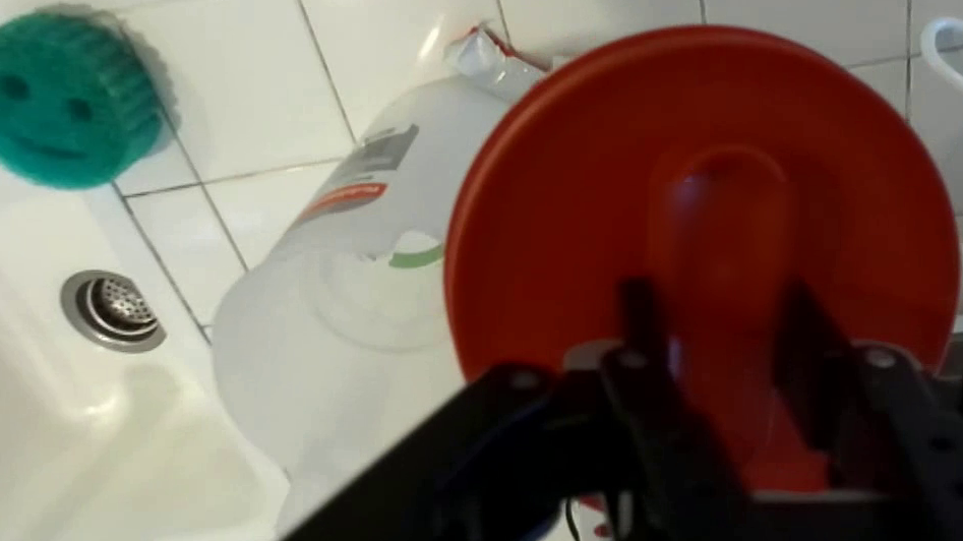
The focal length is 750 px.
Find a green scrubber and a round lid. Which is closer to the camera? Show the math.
Green scrubber: at (56, 100), depth ≈ 42.2 cm
Round lid: at (550, 203), depth ≈ 15.7 cm
Compare the depths: 15.7 < 42.2
Closer: round lid
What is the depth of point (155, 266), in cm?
52.6
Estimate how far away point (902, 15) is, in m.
0.411
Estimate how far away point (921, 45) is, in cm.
41.6
